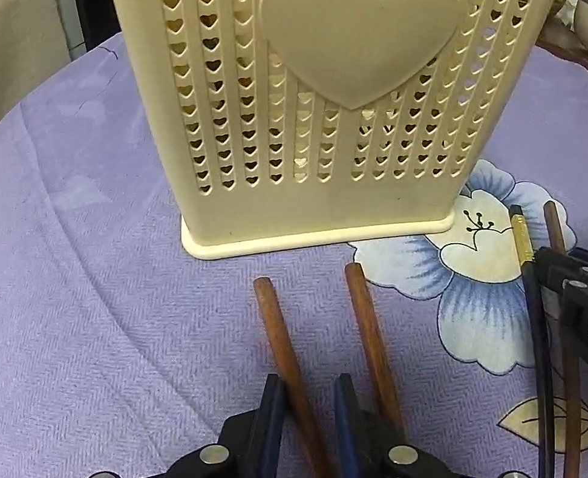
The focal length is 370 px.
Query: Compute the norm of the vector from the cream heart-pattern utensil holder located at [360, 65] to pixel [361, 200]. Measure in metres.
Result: 0.063 meters
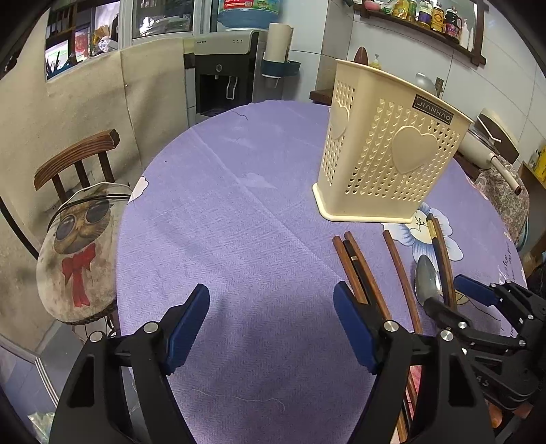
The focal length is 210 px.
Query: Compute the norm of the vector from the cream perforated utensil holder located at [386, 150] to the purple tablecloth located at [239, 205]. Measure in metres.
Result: 0.152 meters
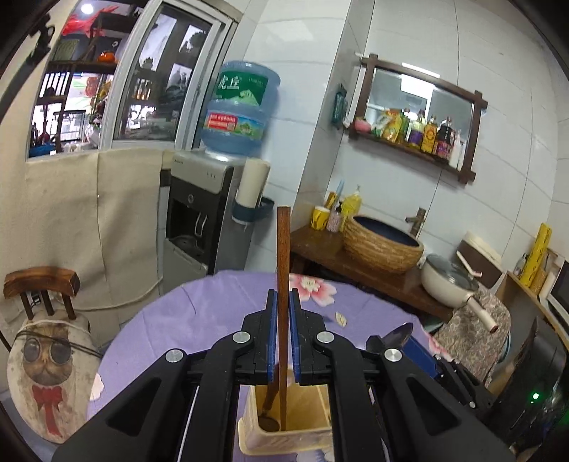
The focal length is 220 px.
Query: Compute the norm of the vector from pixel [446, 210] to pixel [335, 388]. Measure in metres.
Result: 1.247 meters
